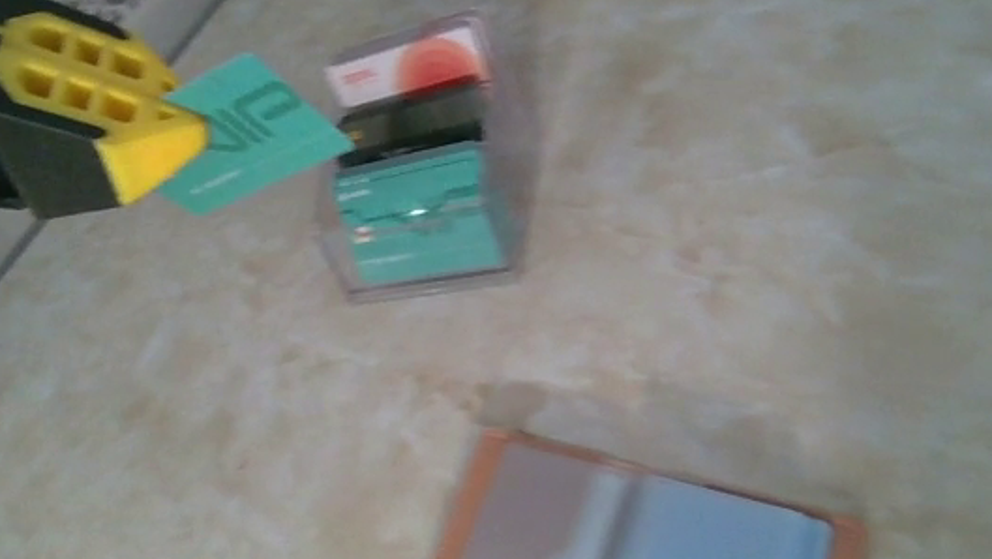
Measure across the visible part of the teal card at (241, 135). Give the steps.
Physical size ≈ 4.6 cm
Edge pixels: (212, 70), (264, 186)
Size in pixels = √((264 - 212)² + (186 - 70)²) = 127 px
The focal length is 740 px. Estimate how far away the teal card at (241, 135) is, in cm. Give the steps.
Distance = focal length × physical size / size in pixels = 740 × 4.6 / 127 = 26.8 cm
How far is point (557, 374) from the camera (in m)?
0.340
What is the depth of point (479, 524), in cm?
31.1
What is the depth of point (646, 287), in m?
0.344
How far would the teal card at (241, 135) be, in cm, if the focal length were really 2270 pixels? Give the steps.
Distance = focal length × physical size / size in pixels = 2270 × 4.6 / 127 = 82.2 cm
